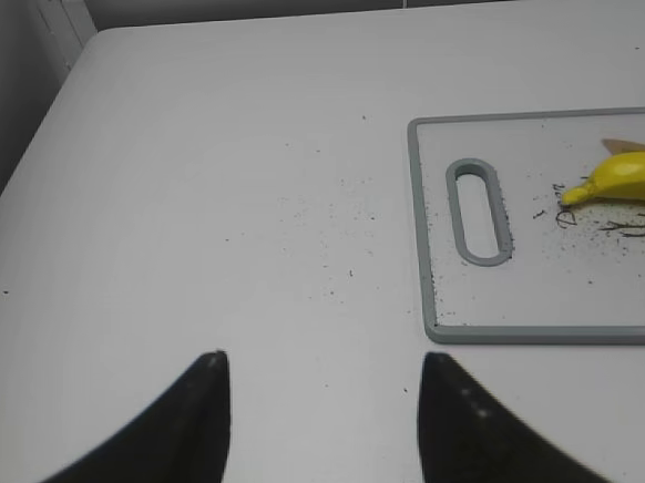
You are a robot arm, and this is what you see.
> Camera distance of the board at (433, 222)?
about 0.427m
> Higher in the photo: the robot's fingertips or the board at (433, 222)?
the board at (433, 222)
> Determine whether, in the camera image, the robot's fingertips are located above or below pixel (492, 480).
above
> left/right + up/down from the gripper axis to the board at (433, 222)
right 0.089m and down 0.057m
